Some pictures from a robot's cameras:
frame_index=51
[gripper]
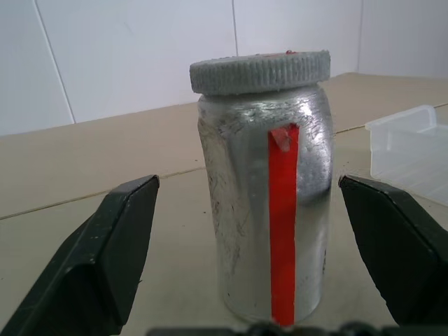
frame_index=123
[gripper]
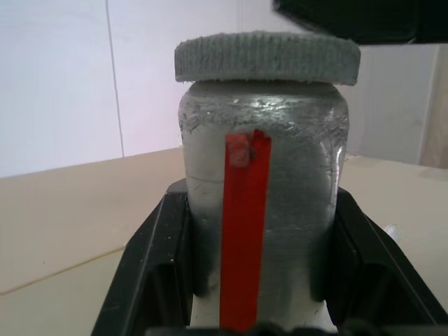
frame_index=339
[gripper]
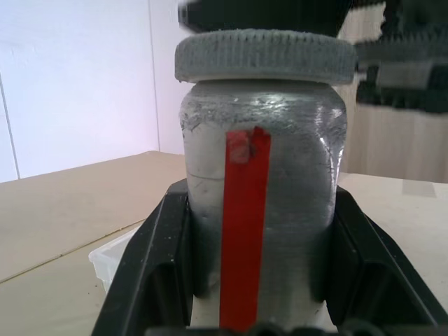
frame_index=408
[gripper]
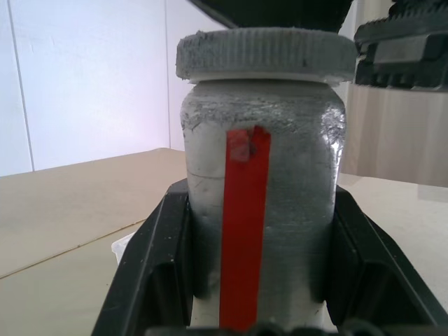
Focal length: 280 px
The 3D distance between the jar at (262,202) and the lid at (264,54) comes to 3.2 cm.
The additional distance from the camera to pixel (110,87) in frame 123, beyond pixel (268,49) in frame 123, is 57.9 cm.
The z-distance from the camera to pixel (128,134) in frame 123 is 67.9 cm.
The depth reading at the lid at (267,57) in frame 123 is 5.6 cm.
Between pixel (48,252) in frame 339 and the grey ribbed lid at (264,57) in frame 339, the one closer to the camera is the grey ribbed lid at (264,57) in frame 339.
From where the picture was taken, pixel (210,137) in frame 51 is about 9.5 cm away.
